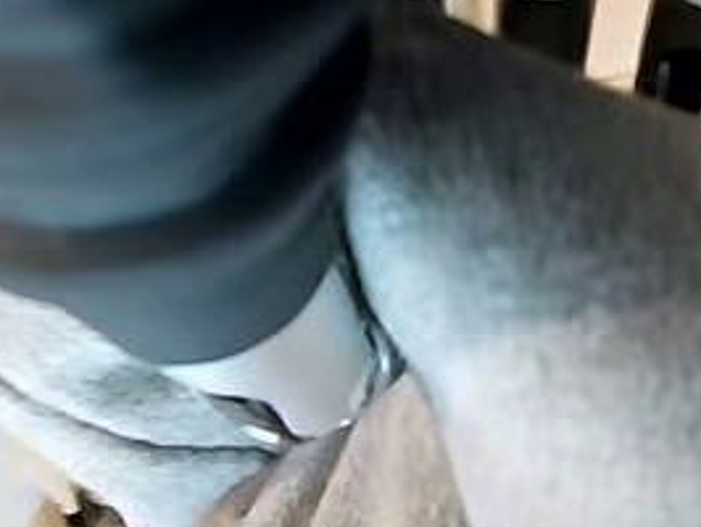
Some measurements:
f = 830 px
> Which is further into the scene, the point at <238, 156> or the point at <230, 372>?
the point at <230, 372>
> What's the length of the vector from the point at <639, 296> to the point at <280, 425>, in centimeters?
roughly 4.6 cm
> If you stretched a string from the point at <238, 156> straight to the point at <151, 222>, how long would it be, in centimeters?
roughly 0.9 cm
